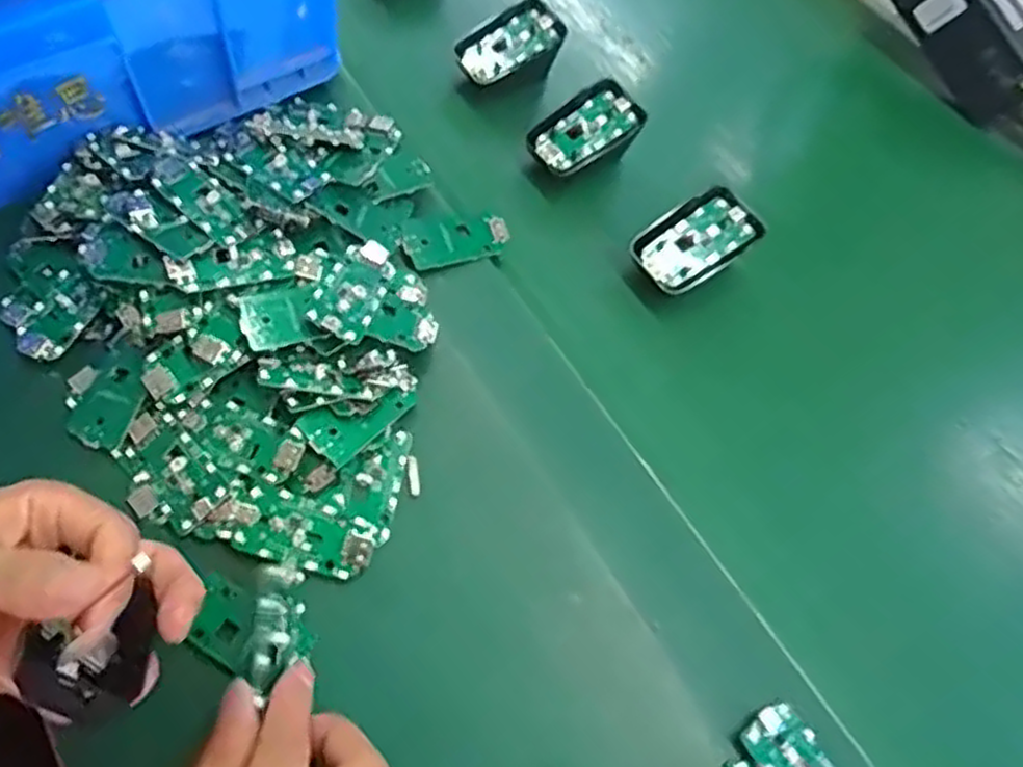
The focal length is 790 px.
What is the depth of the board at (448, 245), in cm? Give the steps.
Edge pixels: (401, 250), (508, 230)
True span: about 6.3 cm
Span in pixels = sqrt((508 - 401)^2 + (250 - 230)^2) = 109 px
Depth = focal length * true span / span in pixels = 790 * 6.3 / 109 = 45.7 cm
